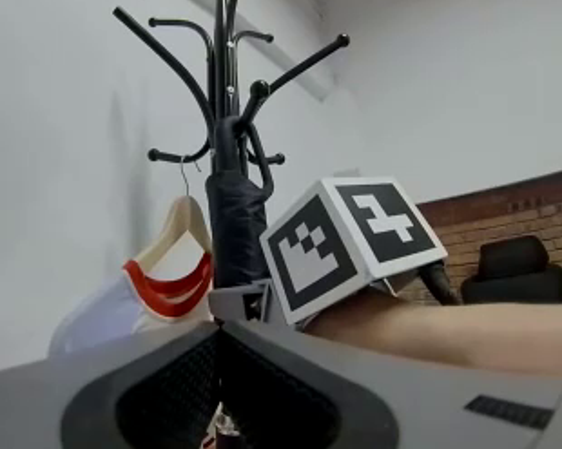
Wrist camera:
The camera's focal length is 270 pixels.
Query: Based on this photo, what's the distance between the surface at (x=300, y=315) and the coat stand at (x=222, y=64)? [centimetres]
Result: 39.4 centimetres.
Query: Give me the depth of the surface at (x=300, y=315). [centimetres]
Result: 16.2 centimetres.
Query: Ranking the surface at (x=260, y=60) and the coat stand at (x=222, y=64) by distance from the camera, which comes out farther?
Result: The surface at (x=260, y=60).
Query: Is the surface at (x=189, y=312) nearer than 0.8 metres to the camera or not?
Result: Yes.
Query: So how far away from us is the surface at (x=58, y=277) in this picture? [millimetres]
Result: 399 millimetres.
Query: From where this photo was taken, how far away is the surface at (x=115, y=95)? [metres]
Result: 0.526 metres.
